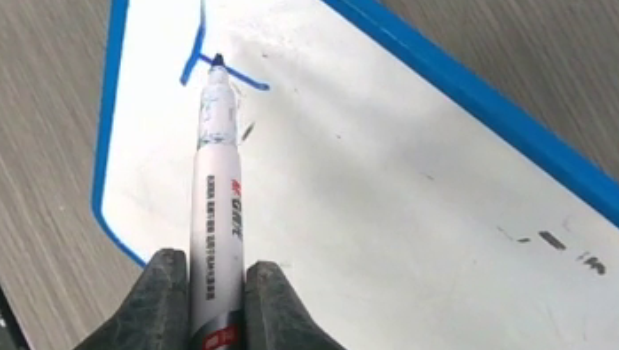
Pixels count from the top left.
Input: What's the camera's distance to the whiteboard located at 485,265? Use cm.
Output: I'd estimate 19.9 cm.
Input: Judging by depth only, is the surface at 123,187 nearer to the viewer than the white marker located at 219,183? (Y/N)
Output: N
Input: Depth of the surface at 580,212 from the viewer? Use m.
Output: Roughly 0.169 m from the viewpoint.
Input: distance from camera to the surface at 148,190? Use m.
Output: Estimated at 0.289 m.
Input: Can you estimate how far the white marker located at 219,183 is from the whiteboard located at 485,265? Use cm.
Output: My estimate is 8.1 cm.
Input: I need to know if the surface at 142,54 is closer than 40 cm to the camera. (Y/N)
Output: Y
